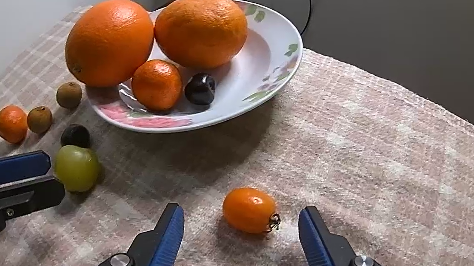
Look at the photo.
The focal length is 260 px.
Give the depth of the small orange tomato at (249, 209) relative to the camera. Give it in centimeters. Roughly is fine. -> 13 cm
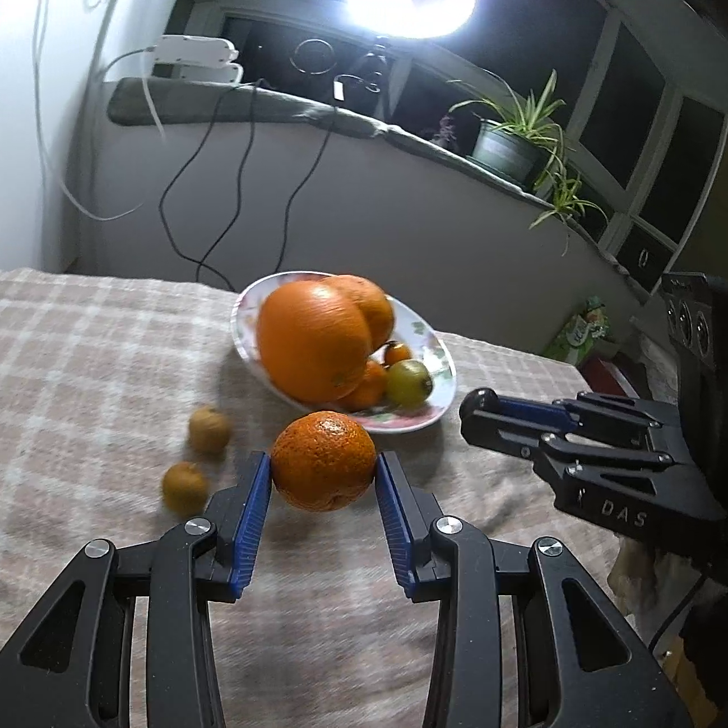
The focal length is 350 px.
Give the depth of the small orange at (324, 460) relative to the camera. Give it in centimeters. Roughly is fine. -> 11 cm
